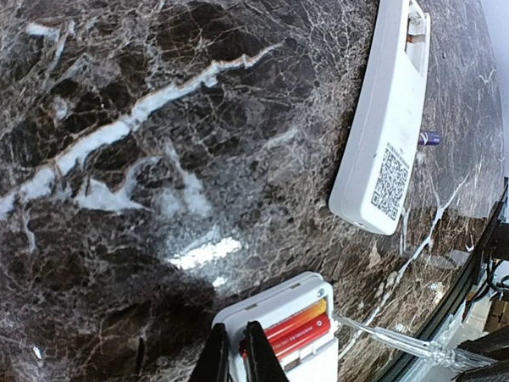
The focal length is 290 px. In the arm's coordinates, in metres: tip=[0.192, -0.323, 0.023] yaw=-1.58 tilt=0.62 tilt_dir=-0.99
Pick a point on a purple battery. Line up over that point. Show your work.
Purple battery: pixel (428, 136)
Spot straight below the gripper: (222, 320)
Gap right in the image ≈ 0.150 m
Gap up in the image ≈ 0.074 m
Image right, in the arm's axes = (cos(yaw), sin(yaw)) = (cos(-1.58), sin(-1.58)) = (-0.009, -1.000)
Image up, in the arm's axes = (-sin(yaw), cos(yaw)) = (1.000, -0.009)
Move = gap right × image right + gap up × image up = 0.150 × (-0.009, -1.000) + 0.074 × (1.000, -0.009) = (0.073, -0.151) m
Target = tip + move = (0.192, -0.323) + (0.073, -0.151) = (0.265, -0.474) m
Length of the move = √(0.073² + (-0.151)²) = 0.168 m
Lined up before moving (within 0.02 m)? 0.168 ≥ 0.02, so no
